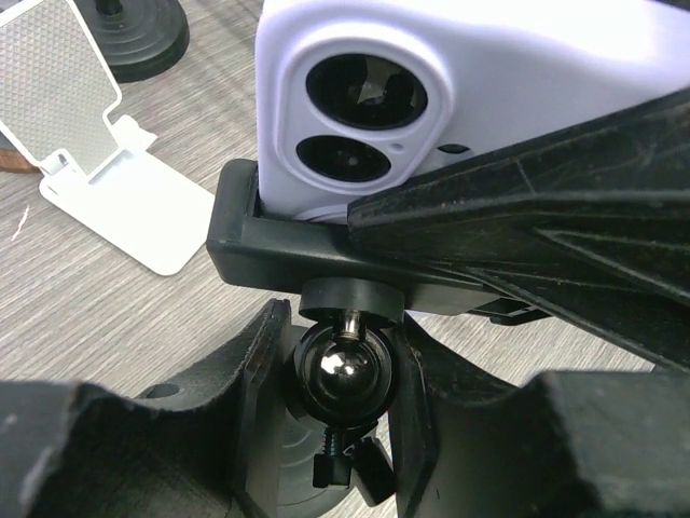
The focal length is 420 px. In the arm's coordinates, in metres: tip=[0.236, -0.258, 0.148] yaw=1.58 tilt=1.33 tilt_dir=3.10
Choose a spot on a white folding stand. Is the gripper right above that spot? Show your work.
White folding stand: pixel (60, 92)
Going straight down, the gripper lands at: (336, 313)
Gap right in the image: about -0.138 m
Gap up in the image: about 0.125 m
Image right, in the arm's axes = (cos(yaw), sin(yaw)) = (cos(1.58), sin(1.58)) = (-0.009, 1.000)
Image up, in the arm's axes = (-sin(yaw), cos(yaw)) = (-1.000, -0.009)
Move = gap right * image right + gap up * image up = -0.138 * (-0.009, 1.000) + 0.125 * (-1.000, -0.009) = (-0.124, -0.139) m
New position = tip + move = (0.236, -0.258) + (-0.124, -0.139) = (0.112, -0.397) m
Length of the move = sqrt((-0.124)^2 + (-0.139)^2) = 0.186 m
Lined up (within 0.02 m)? 0.186 >= 0.02, so no
